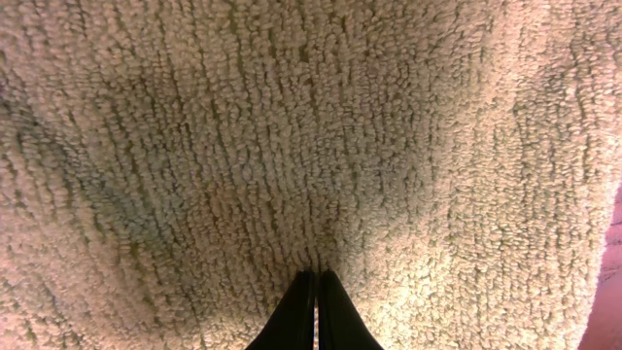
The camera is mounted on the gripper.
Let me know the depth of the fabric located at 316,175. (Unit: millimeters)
82 mm.

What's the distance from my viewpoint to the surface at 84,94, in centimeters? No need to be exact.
7 cm.

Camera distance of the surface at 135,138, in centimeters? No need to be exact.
7 cm.

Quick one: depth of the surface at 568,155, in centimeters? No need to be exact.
9 cm.

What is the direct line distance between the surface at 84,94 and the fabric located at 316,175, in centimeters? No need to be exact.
6 cm.

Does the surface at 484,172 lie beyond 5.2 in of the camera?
Nope.

